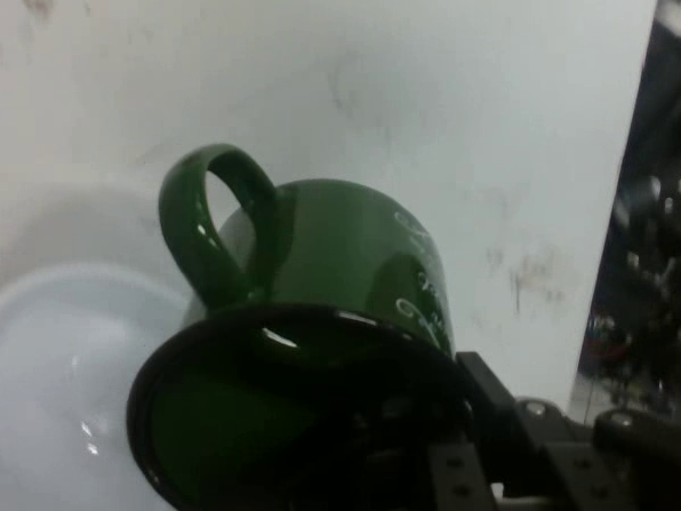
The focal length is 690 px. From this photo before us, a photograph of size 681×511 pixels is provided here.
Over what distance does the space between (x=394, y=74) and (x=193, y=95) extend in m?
0.11

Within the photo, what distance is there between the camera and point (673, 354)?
28.96 inches

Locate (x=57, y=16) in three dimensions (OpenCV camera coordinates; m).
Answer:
(-0.157, -0.133, 0.388)

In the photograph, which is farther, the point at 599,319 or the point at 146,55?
the point at 599,319

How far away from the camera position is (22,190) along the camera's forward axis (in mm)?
393

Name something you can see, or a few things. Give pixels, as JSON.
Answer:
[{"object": "green mug", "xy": [346, 268]}, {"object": "handle", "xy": [215, 225]}]

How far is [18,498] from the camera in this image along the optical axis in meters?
0.38

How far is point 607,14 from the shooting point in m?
0.36

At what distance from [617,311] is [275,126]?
1.703 feet

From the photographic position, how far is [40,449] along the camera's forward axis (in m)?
0.39

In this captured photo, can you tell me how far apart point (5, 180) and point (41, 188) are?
0.02 metres

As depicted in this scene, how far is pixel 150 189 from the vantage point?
1.276 feet

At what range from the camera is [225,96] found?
0.38 meters

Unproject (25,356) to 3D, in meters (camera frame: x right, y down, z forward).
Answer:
(-0.173, 0.055, 0.386)

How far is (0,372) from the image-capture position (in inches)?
15.05

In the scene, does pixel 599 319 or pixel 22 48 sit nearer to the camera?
pixel 22 48

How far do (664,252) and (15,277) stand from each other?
603mm
